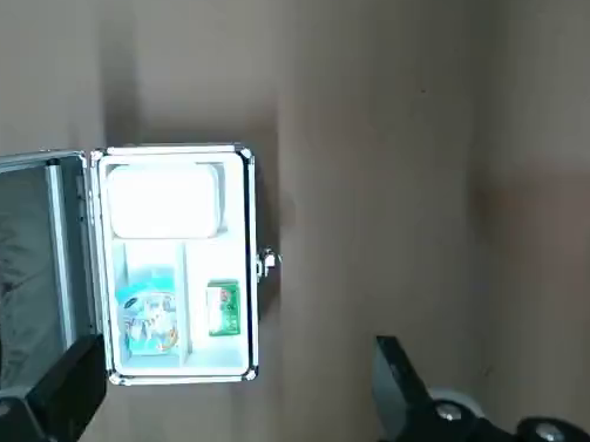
The Euclidean distance from the gripper fingertips to the silver case at [176, 266] is 352 millimeters.
